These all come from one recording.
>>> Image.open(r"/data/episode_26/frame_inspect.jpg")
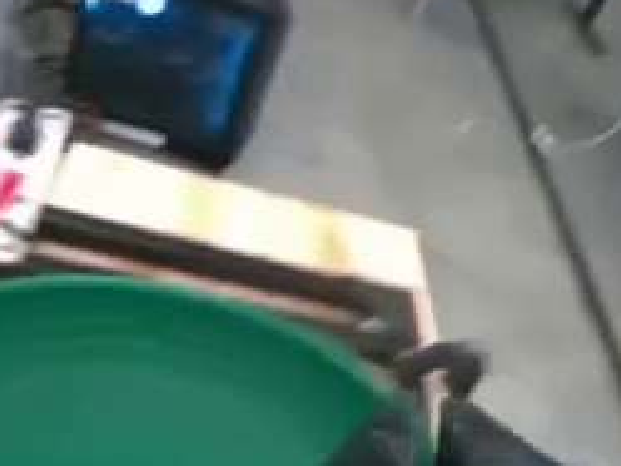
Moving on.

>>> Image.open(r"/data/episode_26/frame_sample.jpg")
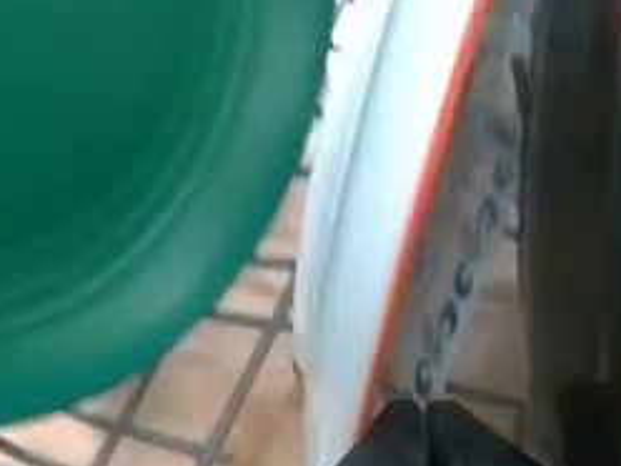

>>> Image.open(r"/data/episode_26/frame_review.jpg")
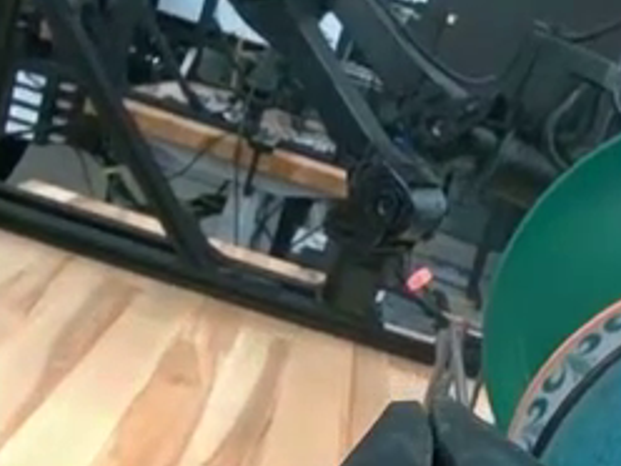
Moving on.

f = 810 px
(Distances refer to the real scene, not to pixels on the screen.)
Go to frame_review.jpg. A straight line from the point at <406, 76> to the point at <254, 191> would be one hundred thirty-two centimetres long.
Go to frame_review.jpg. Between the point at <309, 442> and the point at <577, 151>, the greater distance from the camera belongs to the point at <577, 151>.
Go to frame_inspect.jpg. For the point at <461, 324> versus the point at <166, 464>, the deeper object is the point at <461, 324>.
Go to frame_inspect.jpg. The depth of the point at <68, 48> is two hundred sixteen centimetres.
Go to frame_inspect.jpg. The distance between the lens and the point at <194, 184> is seventy-two centimetres.
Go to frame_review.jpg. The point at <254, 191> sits two hundred one centimetres from the camera.
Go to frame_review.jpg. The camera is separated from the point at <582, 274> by forty-two centimetres.
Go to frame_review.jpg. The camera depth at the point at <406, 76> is seventy-one centimetres.
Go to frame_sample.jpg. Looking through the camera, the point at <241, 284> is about thirty-one centimetres away.
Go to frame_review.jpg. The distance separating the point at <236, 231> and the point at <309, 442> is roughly one hundred fifty-three centimetres.
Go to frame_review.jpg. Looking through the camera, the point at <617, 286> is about forty-two centimetres away.
